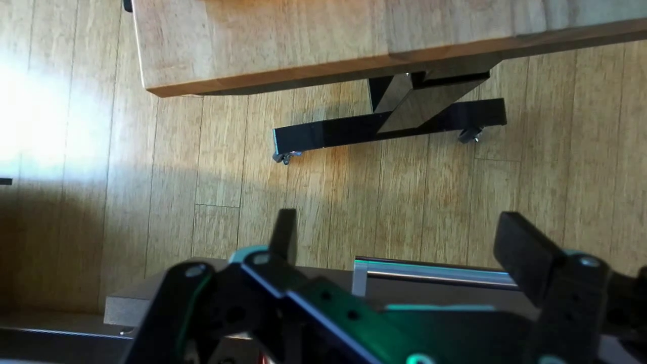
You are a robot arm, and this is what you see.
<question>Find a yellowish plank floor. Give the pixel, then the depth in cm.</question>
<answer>(404, 212), 102 centimeters</answer>
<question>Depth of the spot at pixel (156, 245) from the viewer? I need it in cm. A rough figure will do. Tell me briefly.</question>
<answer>The depth is 117 centimeters.</answer>
